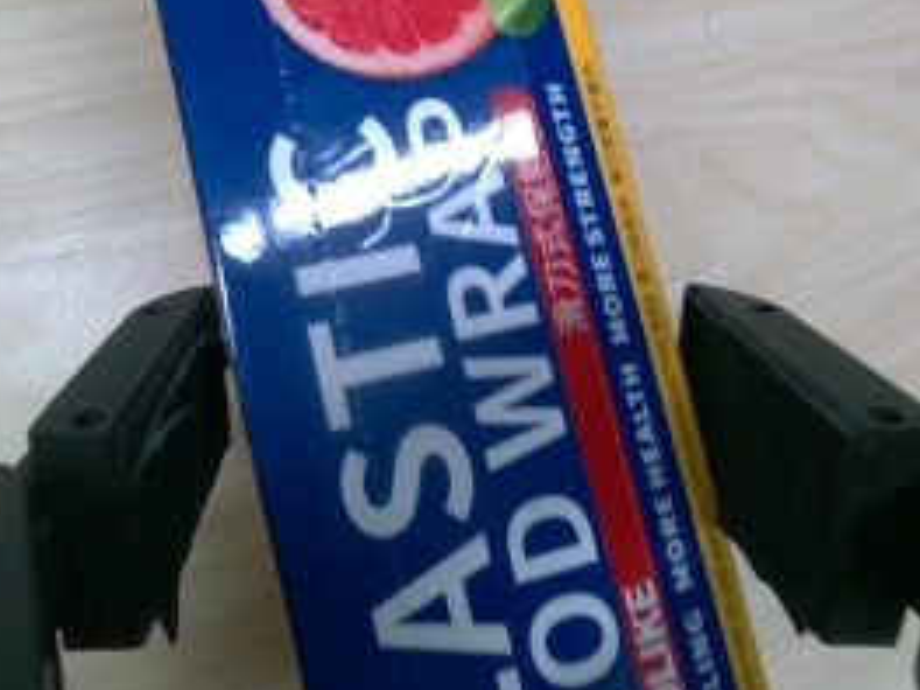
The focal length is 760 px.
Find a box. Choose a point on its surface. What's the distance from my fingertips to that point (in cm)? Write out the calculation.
Where the fingertips would meet: at (443, 341), depth ≈ 11.4 cm
Box: at (508, 579), depth ≈ 8.0 cm
Ahead = object depth − fingertip depth = 8.0 − 11.4 = -3.4 cm
Right of the fingertips ≈ 0.4 cm
Down from the fingertips ≈ 2.3 cm
Distance = √(ahead² + right² + down²) = √((-3.4)² + 0.4² + 2.3²) = 4.1 cm
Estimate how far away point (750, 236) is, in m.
0.154
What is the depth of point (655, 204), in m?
0.151
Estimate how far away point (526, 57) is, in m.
0.087
